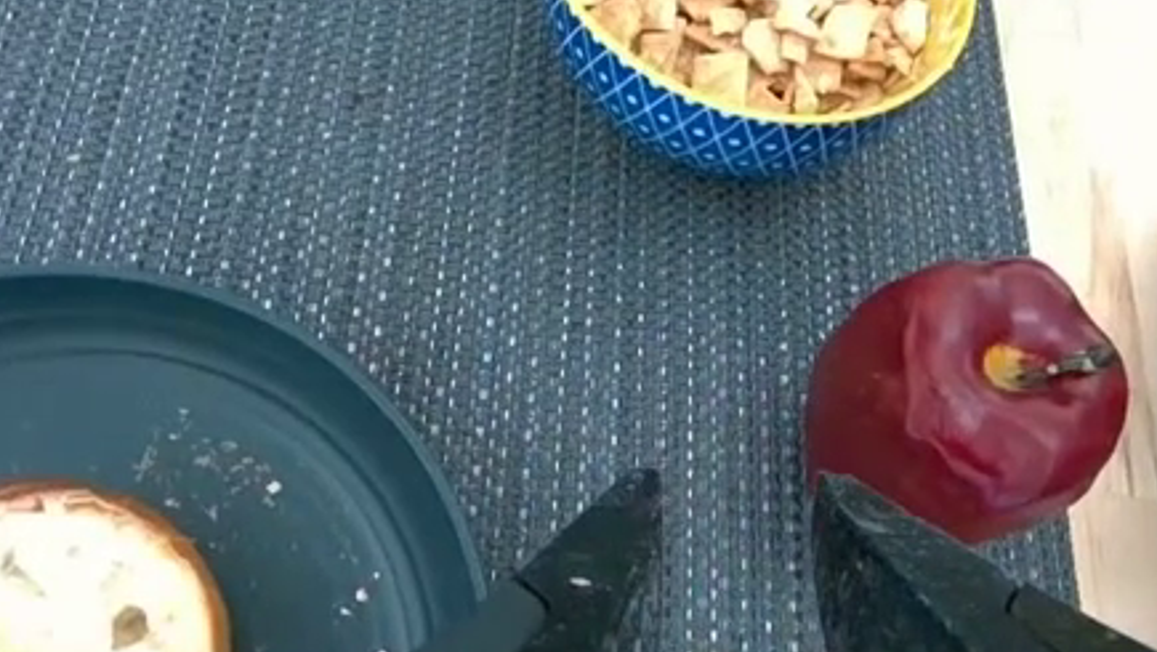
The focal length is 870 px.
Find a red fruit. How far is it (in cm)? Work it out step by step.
Position in the image: (964, 411)
Endpoints: (834, 336), (1116, 446)
Apparent span = sqrt((1116 - 834)^2 + (446 - 336)^2) = 303 px
Physical span: about 6.3 cm
Depth = focal length * physical span / apparent span = 870 * 6.3 / 303 = 18.1 cm
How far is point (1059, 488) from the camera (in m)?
0.172
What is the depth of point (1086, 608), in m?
0.241
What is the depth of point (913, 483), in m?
0.182
